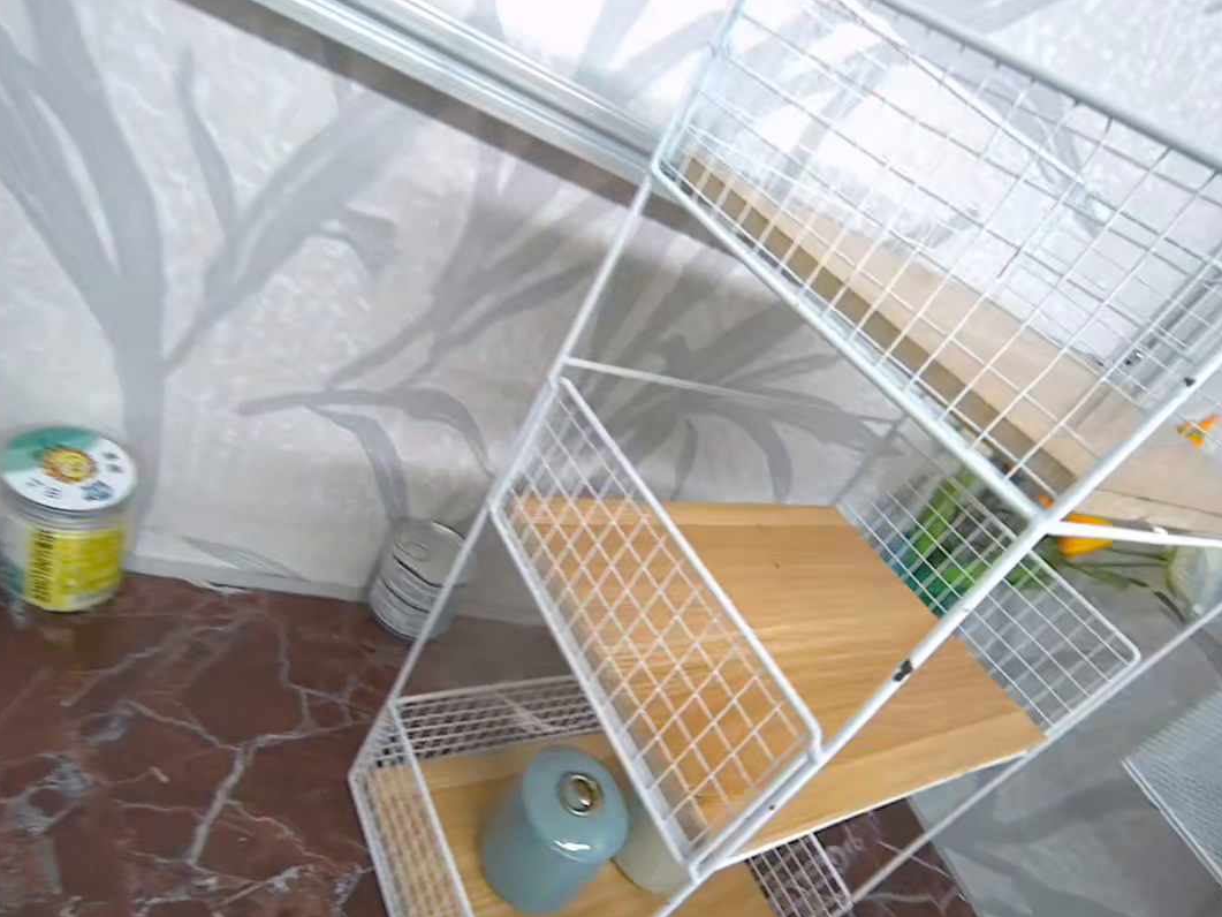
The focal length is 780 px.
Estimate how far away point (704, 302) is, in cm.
59.9
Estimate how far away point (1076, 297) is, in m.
0.691
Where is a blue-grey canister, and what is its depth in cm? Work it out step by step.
Location: (558, 826)
Edges: (507, 793), (598, 870)
Size in the image = sqrt((598 - 507)**2 + (870 - 793)**2) = 119 px
Actual size ~ 6.8 cm
Distance = focal length * actual size / size in the image = 780 * 6.8 / 119 = 44.6 cm
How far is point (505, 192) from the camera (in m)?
0.502
